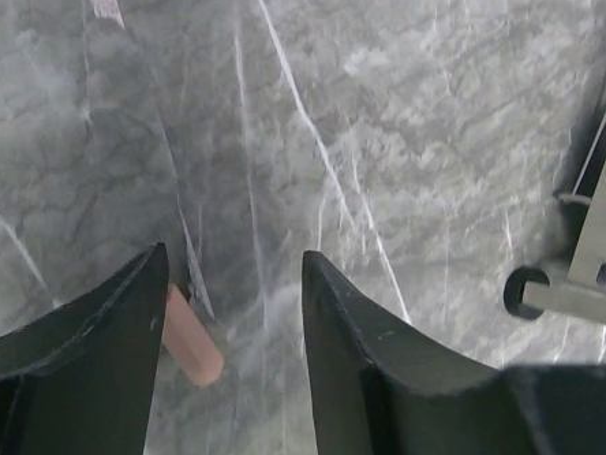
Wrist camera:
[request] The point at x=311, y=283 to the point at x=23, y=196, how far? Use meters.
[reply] 0.080m
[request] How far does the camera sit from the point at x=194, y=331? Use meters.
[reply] 0.166m
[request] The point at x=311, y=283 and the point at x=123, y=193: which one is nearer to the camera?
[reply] the point at x=311, y=283
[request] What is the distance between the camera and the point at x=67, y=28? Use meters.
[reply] 0.136m
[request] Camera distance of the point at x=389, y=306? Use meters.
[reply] 0.211m
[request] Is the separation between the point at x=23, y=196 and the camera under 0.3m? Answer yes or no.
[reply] yes
